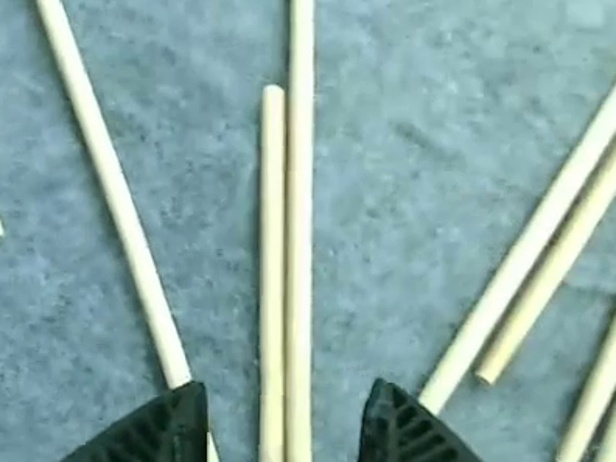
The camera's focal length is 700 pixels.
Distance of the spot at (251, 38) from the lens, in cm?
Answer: 18.6 cm
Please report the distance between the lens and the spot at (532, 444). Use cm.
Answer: 16.6 cm
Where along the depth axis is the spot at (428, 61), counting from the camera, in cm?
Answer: 18.9 cm
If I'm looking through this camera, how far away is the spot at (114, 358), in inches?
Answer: 6.4 in
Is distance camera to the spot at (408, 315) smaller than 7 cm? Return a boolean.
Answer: false
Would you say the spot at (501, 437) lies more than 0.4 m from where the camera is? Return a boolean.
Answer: false
